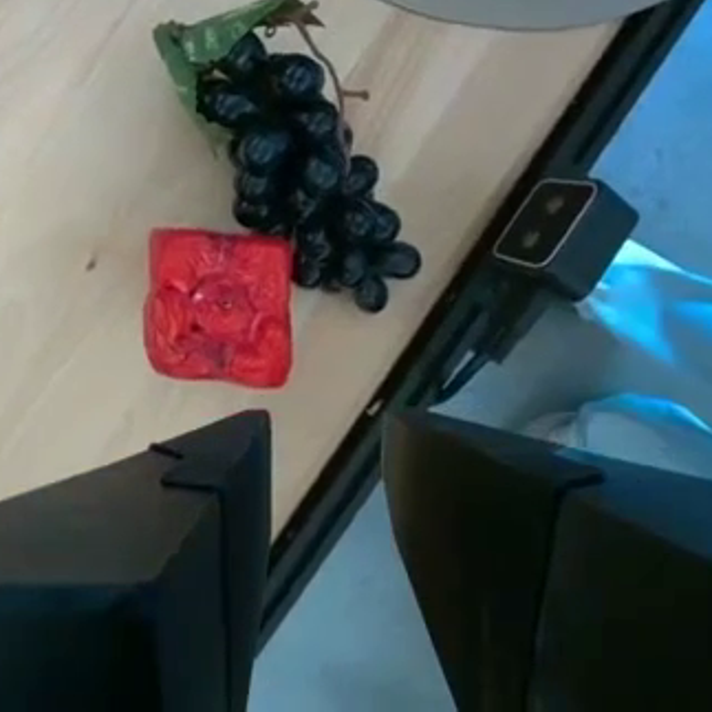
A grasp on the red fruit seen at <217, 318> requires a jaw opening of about 5.2 cm.
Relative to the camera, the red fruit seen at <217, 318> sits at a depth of 25.8 cm.
